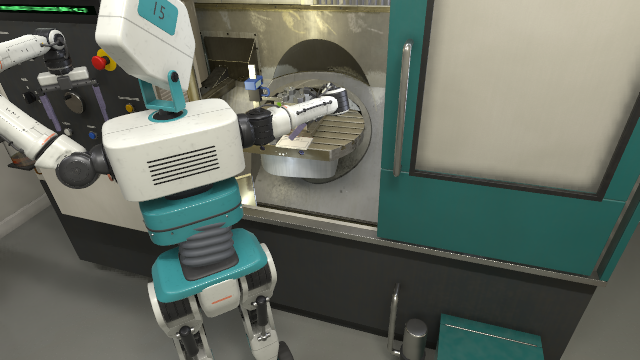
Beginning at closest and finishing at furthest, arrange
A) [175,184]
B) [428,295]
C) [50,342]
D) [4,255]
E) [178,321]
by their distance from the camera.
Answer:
1. [175,184]
2. [178,321]
3. [428,295]
4. [50,342]
5. [4,255]

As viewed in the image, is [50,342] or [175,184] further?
[50,342]

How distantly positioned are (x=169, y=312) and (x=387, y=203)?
788 mm

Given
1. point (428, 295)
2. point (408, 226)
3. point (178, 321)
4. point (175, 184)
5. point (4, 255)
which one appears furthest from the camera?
point (4, 255)

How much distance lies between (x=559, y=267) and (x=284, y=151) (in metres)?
1.17

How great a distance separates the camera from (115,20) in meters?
0.82

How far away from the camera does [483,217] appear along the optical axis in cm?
129.9

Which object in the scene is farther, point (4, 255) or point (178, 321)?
point (4, 255)

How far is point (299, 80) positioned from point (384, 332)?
4.623ft

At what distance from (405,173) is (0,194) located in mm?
2766

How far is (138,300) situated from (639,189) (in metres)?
2.27

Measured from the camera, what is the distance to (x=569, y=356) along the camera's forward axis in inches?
70.62

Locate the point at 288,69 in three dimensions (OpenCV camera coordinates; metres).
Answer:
(-0.181, -0.634, 2.236)

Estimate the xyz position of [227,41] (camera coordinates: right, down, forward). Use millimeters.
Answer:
(-524, -785, 2211)

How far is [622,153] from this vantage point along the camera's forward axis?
105.7 centimetres

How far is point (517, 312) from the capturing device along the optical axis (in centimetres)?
151.8

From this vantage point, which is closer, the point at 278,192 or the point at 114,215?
the point at 114,215

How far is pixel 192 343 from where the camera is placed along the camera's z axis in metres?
1.30

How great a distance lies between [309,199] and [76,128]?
1.08 m

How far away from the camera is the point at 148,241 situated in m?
1.98

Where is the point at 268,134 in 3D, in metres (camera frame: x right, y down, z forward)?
(-0.150, -0.133, 1.139)

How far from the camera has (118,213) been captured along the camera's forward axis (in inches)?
66.93

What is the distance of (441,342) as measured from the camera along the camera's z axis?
5.040ft
